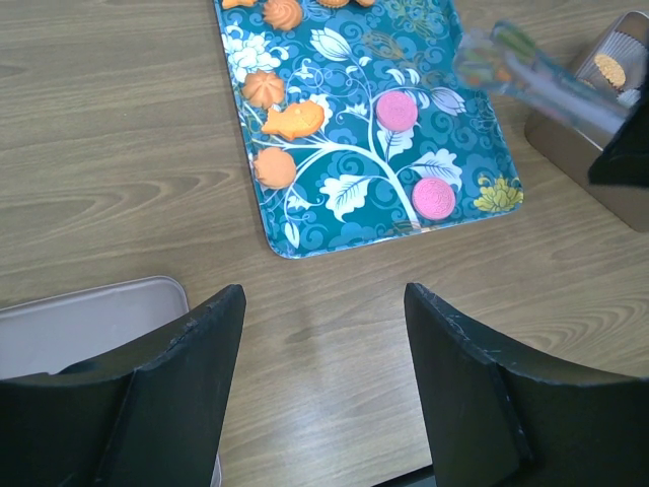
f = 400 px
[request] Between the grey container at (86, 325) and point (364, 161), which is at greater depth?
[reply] point (364, 161)
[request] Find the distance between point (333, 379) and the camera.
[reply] about 34.1 centimetres
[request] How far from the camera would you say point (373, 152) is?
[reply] about 39.7 centimetres
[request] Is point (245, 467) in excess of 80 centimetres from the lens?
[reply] nope
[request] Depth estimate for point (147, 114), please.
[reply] about 37.0 centimetres
